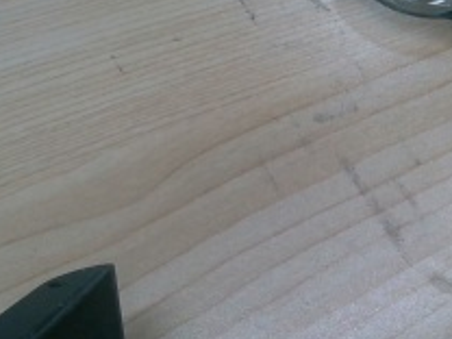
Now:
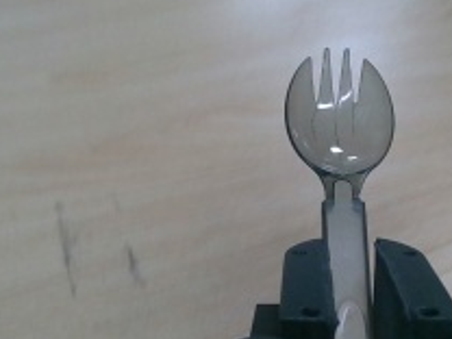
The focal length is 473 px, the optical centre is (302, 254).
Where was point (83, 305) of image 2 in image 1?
[267, 29]
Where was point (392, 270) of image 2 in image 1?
on the gripper
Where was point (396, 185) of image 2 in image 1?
out of view
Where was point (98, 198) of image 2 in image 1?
out of view
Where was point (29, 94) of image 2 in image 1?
out of view
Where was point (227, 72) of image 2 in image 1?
out of view
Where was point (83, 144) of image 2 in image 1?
out of view
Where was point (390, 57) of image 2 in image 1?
out of view
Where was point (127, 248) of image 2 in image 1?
out of view
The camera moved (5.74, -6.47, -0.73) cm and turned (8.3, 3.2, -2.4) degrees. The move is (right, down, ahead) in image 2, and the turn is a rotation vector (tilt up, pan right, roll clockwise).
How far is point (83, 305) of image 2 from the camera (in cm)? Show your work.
Same point in image 1: (267, 29)
Lens distortion: small
Corrected for the turn = (267, 29) rotated by (-8.3, -3.2, 2.4) degrees = (251, 106)
Shift in y = 106 - 305 = -199 px
Pixels from centre = 106 - 254 = -148 px
Depth = (focal length * move down - pixels from centre * move ahead) / shift = (473 * (-6.47) - (-148) * (-0.73)) / (-199) = (-3060.31 - 108.04) / (-199) = -3168.35 / (-199) = 15.9 cm
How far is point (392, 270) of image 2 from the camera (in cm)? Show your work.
Same point in image 1: it moves with the camera, so can't triangulate
Estimated depth ~ 9.0 cm
